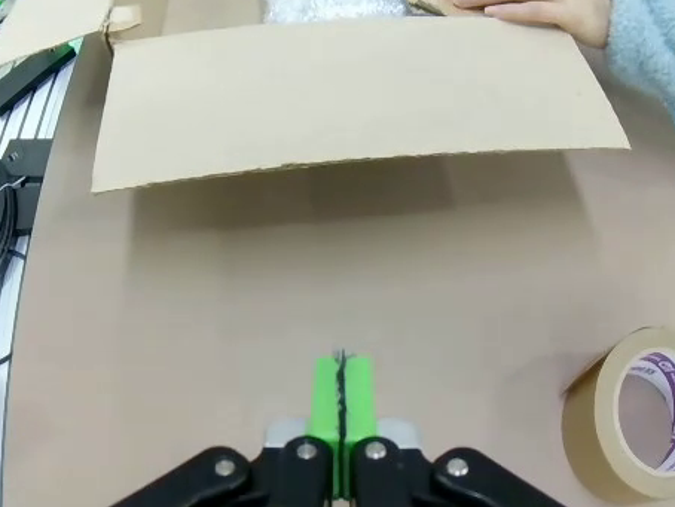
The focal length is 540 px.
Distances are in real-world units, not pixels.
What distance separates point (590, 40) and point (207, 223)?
0.329m

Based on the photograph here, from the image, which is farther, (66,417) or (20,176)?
(20,176)

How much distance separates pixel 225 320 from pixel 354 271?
0.095 metres

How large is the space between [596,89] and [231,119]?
0.247 m

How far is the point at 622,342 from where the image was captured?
0.295m

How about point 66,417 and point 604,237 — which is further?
point 604,237

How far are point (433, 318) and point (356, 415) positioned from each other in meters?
0.241

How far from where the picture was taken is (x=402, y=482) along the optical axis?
9.5 cm

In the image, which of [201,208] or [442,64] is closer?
[442,64]

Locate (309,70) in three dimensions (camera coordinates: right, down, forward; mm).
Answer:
(-17, -115, 320)

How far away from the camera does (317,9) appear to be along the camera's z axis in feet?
1.329

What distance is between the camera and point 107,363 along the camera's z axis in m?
0.329

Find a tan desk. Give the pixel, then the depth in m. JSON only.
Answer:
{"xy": [354, 274], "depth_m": 0.367}

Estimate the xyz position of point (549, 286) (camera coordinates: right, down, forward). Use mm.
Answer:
(155, 24, 366)

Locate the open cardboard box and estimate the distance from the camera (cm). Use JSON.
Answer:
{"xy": [342, 95], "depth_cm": 31.0}

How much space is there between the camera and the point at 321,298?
1.175ft

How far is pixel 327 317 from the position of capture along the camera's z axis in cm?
35.1

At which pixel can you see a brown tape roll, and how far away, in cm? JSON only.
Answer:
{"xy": [644, 414], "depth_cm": 32.0}

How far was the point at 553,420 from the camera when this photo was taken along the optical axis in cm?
32.0

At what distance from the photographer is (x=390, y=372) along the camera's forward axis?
1.097ft
